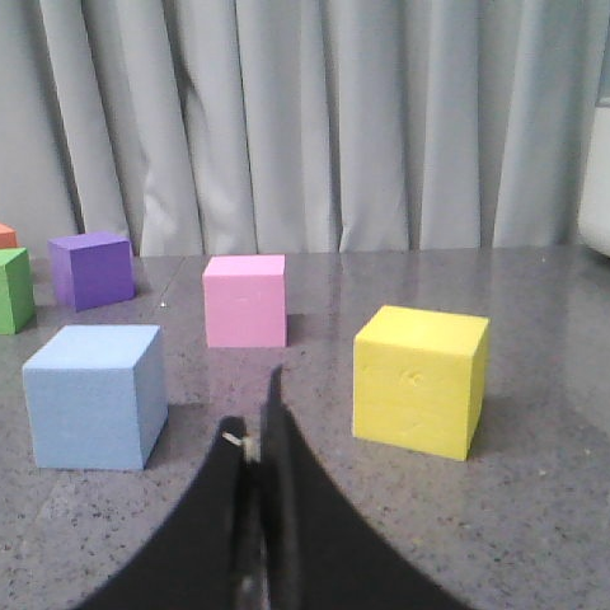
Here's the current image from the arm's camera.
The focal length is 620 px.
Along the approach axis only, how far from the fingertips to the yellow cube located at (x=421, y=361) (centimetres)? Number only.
19.4
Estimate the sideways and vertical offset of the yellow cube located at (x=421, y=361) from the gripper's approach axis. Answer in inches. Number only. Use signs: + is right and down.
(3.4, 3.1)
